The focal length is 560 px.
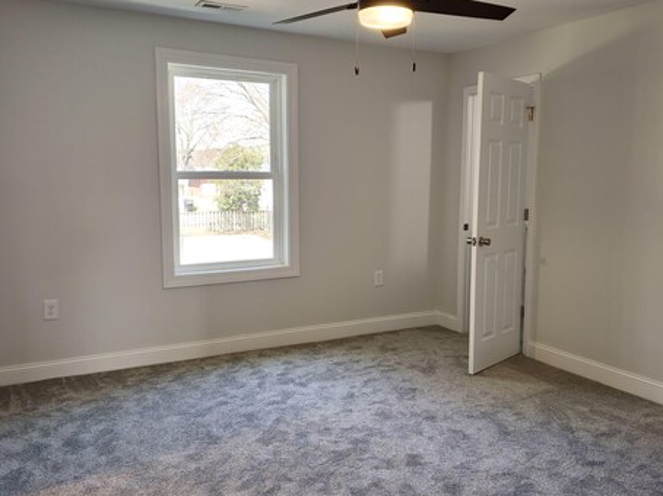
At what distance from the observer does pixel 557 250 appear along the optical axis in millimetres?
4045

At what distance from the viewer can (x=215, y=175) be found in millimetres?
4237

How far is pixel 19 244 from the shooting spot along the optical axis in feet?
11.9

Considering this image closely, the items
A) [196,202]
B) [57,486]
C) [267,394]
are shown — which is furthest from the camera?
[196,202]

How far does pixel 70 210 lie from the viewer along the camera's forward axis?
12.3 feet

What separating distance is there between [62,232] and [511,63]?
3503mm

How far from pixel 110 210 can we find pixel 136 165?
36cm

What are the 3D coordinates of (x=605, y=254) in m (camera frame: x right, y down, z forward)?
(1.83, 0.04, 3.72)

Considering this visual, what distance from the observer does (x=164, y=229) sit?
13.2ft

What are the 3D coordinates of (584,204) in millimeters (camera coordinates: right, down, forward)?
(1748, -298, 3825)

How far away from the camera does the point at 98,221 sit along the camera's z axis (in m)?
3.84

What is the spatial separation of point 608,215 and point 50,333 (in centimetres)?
376

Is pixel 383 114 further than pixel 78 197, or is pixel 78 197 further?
pixel 383 114

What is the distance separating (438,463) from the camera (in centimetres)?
271

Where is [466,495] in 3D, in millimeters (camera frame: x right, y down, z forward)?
(584, 1066, 2438)

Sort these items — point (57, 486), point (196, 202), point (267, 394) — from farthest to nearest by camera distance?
1. point (196, 202)
2. point (267, 394)
3. point (57, 486)

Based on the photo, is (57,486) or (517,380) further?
(517,380)

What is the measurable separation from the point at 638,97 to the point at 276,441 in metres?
2.98

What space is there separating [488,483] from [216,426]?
1.46 meters

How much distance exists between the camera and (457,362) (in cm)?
415

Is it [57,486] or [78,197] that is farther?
[78,197]

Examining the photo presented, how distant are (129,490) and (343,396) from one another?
1.41 meters

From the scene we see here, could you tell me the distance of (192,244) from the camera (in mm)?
4254
